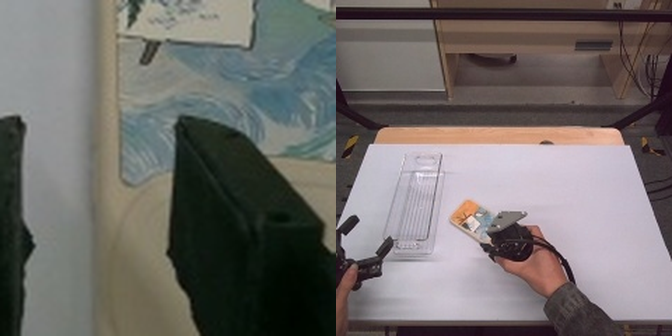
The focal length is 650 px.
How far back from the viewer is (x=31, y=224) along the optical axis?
5.84 inches

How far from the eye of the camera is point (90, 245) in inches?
5.89

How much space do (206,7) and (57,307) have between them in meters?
0.083

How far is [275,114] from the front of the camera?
157 mm

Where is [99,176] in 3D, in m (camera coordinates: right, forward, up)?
(-0.016, 0.149, -0.002)

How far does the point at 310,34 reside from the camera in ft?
0.554

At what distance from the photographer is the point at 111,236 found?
143mm

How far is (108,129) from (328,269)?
0.277ft

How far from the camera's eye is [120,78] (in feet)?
0.513

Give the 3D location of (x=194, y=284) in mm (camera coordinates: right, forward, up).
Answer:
(3, 96, -16)

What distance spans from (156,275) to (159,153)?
0.028 metres

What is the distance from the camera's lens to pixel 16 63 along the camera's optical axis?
0.165m

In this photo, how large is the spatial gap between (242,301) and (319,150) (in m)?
0.083

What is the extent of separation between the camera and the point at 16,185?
0.279 ft

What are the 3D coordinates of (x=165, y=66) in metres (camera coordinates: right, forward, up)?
(-0.001, 0.158, 0.025)

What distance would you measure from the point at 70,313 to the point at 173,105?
5.3 cm

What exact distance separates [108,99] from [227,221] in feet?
0.253

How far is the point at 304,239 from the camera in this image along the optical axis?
0.077 m
